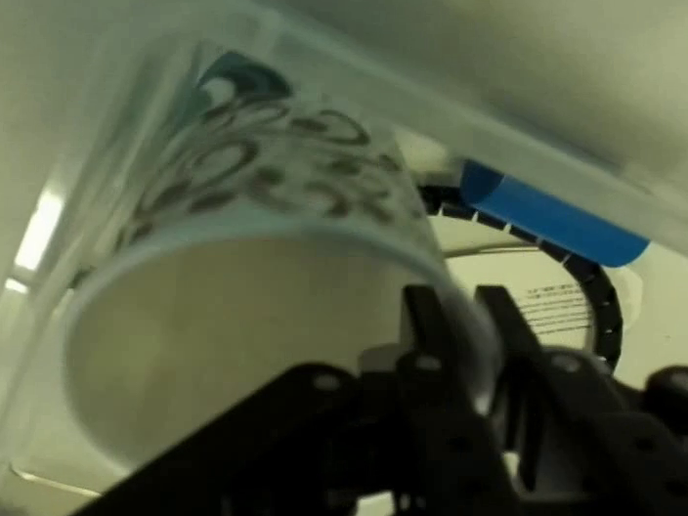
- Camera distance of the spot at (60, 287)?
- 266 mm, roughly.
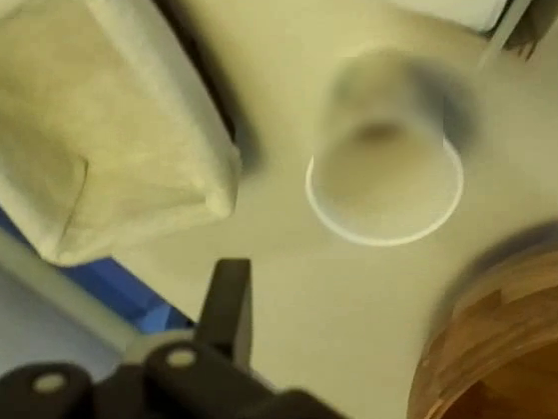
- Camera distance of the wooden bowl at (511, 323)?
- 453 mm, roughly.
